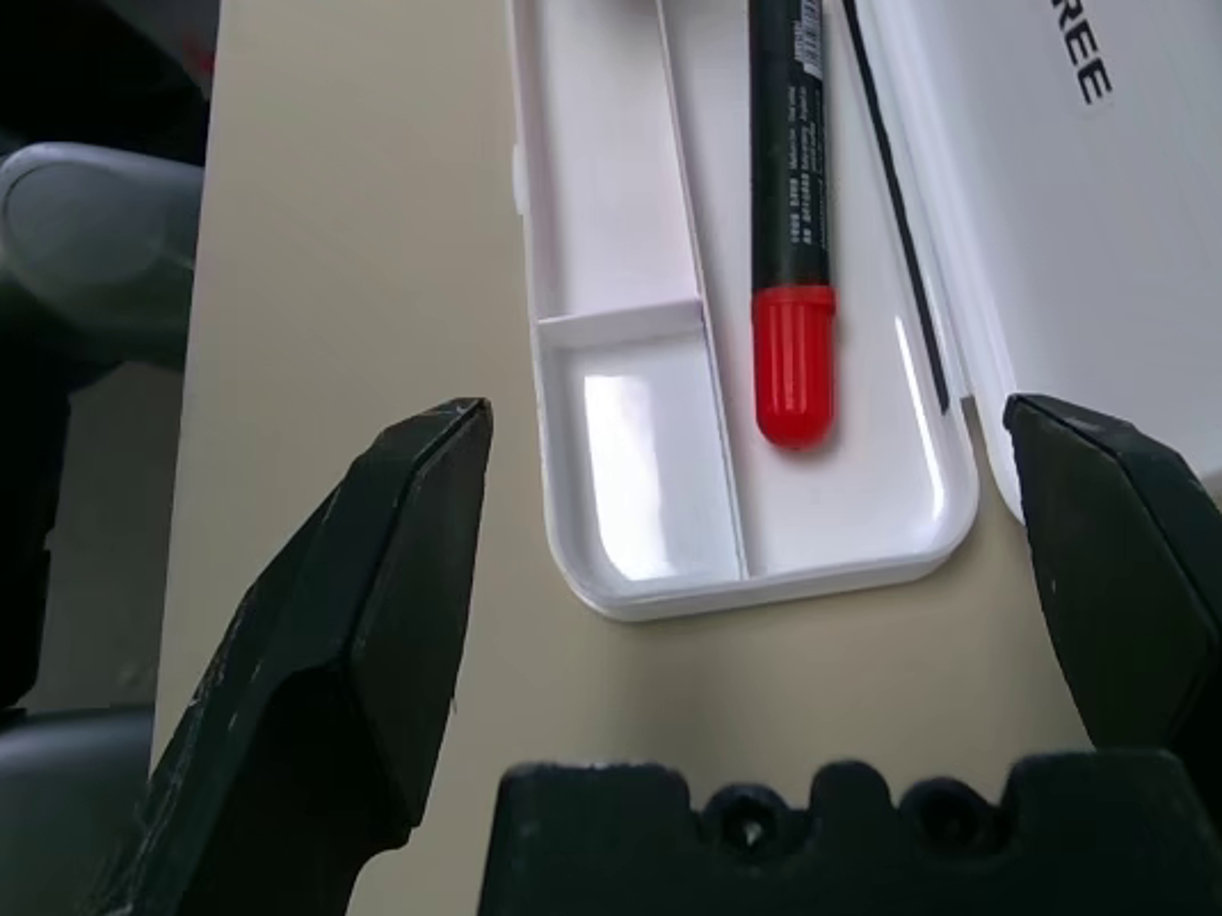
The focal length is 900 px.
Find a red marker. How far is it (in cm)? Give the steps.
Location: (793, 304)
Opposite edges: (753, 200), (826, 199)
Size in pixels = √((826 - 753)² + (200 - 199)²) = 73 px
Real size ≈ 1.6 cm
Depth = focal length · real size / size in pixels = 900 · 1.6 / 73 = 19.7 cm
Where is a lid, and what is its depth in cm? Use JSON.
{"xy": [1159, 149], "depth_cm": 13.8}
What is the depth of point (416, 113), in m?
0.228
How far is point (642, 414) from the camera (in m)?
0.194
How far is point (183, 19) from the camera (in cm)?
112.2
